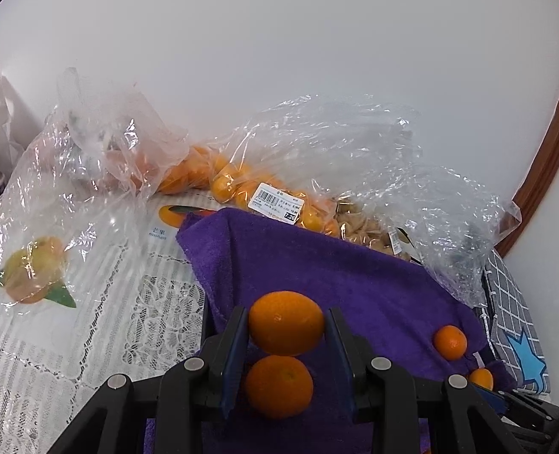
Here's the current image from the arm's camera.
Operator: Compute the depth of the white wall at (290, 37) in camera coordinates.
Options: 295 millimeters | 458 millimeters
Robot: 295 millimeters
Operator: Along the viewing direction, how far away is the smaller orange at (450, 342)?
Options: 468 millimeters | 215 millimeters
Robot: 215 millimeters
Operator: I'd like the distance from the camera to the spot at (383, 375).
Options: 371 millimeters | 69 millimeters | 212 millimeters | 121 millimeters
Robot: 69 millimeters
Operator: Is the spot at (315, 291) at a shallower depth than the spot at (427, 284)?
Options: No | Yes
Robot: Yes
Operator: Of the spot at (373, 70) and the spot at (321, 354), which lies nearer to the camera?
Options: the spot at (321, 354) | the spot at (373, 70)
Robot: the spot at (321, 354)
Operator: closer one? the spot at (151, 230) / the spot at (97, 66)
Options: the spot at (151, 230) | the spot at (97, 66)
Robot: the spot at (151, 230)
